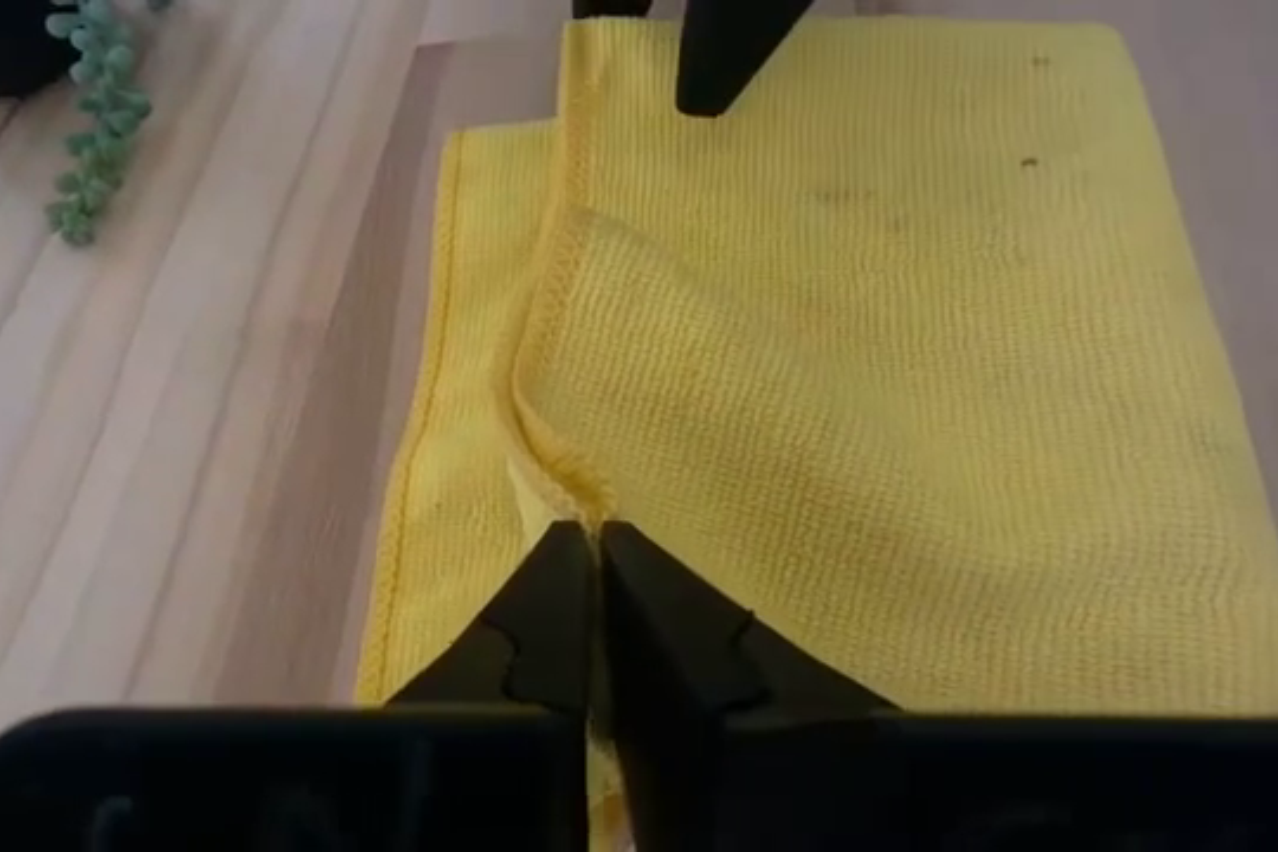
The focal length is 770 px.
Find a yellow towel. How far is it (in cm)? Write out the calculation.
Pixel: (824, 339)
Edges: (425, 355), (1227, 369)
Size in the image = √((1227 − 425)² + (369 − 355)²) = 802 px
Real size ≈ 16.5 cm
Distance from the camera = focal length × real size / size in the image = 770 × 16.5 / 802 = 15.8 cm
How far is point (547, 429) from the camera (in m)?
0.149
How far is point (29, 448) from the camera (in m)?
0.216
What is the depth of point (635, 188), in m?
0.182
